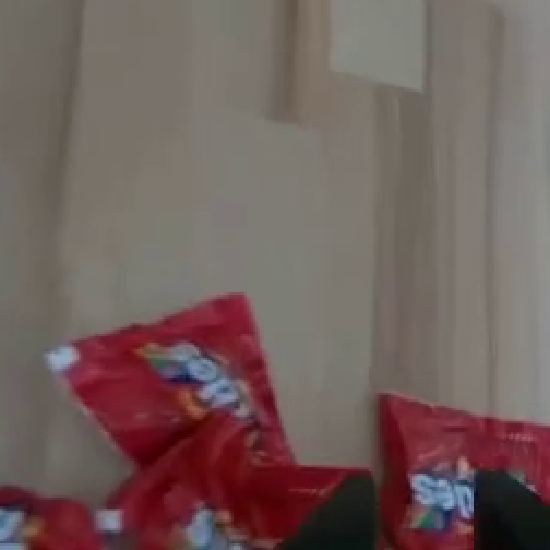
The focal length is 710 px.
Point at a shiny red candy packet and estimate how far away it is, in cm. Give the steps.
Position in the image: (171, 372)
Opposite edges: (98, 424), (268, 375)
Span in the image = √((268 − 98)² + (424 − 375)²) = 177 px
True span ≈ 5.8 cm
Distance from the camera = focal length × true span / span in the image = 710 × 5.8 / 177 = 23.3 cm
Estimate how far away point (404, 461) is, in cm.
24.6
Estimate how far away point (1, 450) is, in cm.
22.2
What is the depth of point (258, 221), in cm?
26.2
